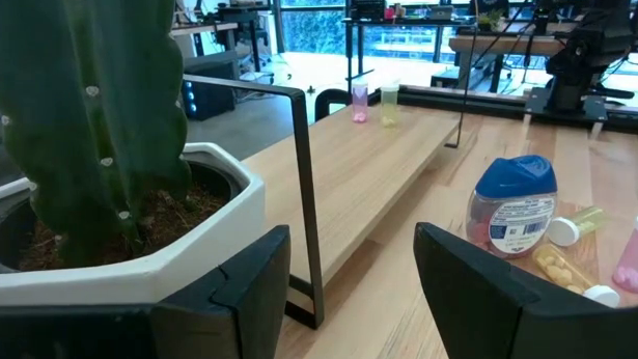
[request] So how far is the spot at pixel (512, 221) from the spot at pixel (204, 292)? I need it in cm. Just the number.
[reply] 29.4
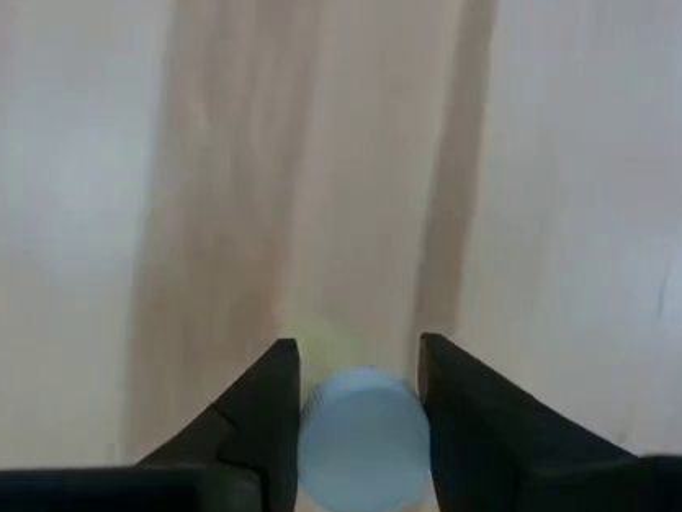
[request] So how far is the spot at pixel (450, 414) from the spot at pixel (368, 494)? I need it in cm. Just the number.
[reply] 2.4
